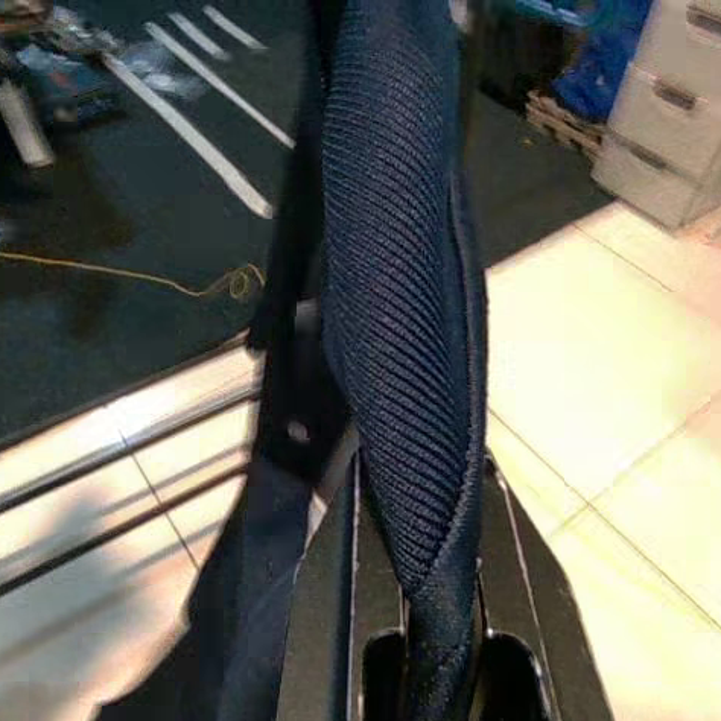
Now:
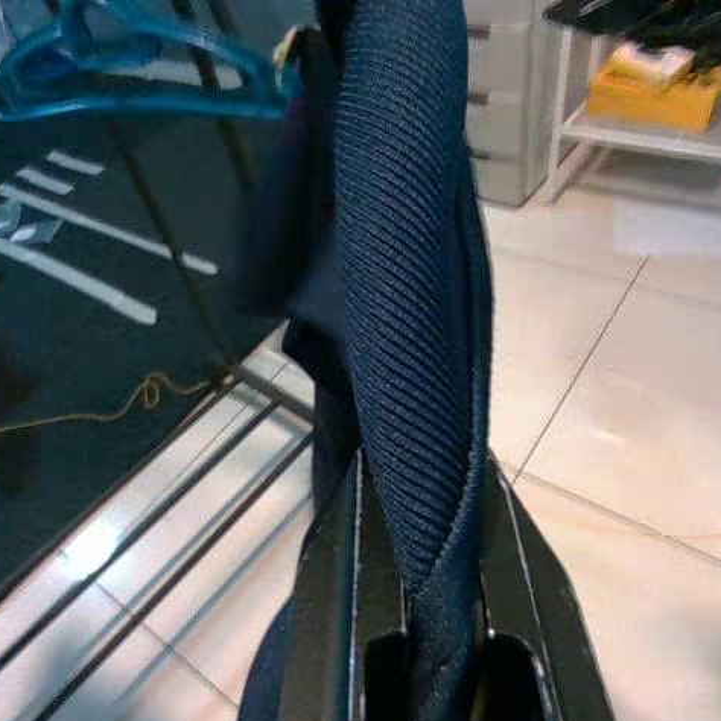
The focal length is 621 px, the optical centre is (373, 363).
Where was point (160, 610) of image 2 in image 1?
[187, 508]
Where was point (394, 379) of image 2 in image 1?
moved
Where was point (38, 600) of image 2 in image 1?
[73, 448]
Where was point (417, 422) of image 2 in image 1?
moved
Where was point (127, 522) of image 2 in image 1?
[180, 404]
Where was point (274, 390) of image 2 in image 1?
hidden
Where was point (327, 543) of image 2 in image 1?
on the gripper
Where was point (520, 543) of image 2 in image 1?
on the gripper
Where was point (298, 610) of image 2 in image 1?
on the gripper
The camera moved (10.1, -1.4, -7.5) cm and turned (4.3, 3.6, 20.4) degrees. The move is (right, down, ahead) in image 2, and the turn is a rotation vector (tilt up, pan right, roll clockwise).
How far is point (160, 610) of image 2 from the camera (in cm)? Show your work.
Match in image 1: (187, 508)
Lens distortion: small
With the camera's turn undone = (187, 508) rotated by (-4.3, -3.6, -20.4) degrees = (213, 626)
Disparity in x = 213 − 160 = 53 px
Pixels from centre = 213 − 373 = -160 px
Depth = (focal length × move right − pixels from centre × move ahead) / disparity = (621 × 10.1 − (-160) × (-7.5)) / 53 = (6272.1 − 1200) / 53 = 5072.1 / 53 = 95.7 cm
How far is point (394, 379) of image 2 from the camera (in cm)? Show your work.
Match in image 1: it moved, so can't triangulate
Depth by eye ≈ 7.2 cm
